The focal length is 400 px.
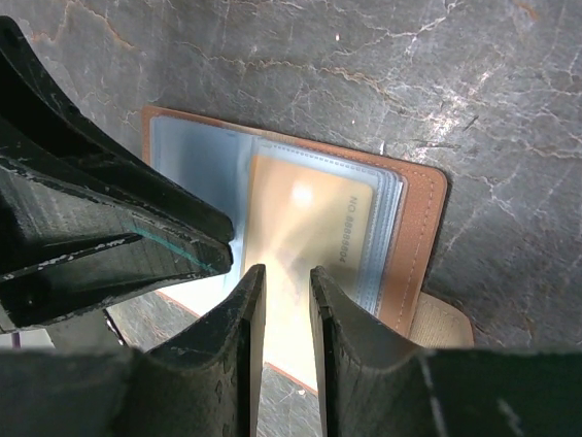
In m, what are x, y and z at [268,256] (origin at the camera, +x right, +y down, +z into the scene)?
(-0.010, 0.017, 0.178)

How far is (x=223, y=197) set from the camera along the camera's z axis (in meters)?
0.192

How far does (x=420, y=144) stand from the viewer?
128 millimetres

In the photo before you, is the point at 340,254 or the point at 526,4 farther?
the point at 340,254

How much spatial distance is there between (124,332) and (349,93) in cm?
24.3

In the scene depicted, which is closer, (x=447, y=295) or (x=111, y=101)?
(x=447, y=295)

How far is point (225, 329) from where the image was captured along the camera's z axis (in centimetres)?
8.8

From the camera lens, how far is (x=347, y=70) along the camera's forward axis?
14.0 cm

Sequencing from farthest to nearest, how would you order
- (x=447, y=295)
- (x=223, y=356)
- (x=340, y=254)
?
(x=340, y=254), (x=447, y=295), (x=223, y=356)

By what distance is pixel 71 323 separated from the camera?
1.120 ft

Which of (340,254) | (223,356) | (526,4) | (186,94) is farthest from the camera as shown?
(186,94)

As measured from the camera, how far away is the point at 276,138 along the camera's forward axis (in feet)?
0.542

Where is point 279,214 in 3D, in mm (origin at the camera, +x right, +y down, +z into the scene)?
(-5, -1, 169)

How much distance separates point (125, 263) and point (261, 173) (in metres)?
0.065

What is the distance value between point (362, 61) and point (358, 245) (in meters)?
0.064

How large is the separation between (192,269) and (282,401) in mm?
85

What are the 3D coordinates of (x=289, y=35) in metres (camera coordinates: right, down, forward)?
(0.000, -0.069, 0.153)

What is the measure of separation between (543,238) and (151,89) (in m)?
0.192

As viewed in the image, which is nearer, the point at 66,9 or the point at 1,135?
the point at 1,135

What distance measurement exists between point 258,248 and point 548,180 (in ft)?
0.377

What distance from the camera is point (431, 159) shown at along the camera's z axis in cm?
12.7

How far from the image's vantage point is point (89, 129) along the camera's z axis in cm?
16.3

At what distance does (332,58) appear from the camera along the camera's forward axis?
5.62 inches
